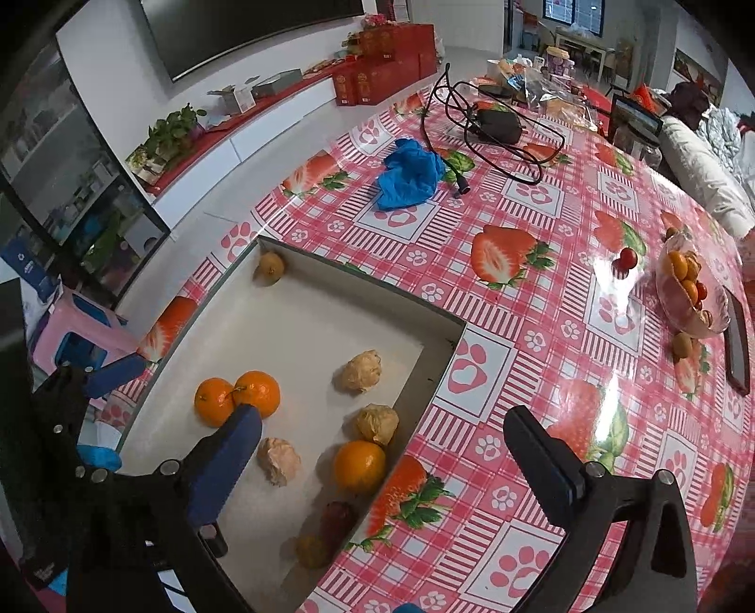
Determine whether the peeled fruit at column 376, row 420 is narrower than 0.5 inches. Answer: No.
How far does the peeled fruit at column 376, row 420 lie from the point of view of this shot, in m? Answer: Approximately 0.176 metres.
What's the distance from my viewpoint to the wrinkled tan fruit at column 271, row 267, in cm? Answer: About 24.9 centimetres.
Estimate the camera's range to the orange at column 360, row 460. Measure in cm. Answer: It's roughly 16.0 centimetres from the lens.
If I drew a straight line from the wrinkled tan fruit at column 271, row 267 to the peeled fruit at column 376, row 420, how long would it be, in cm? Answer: approx 16.5 centimetres
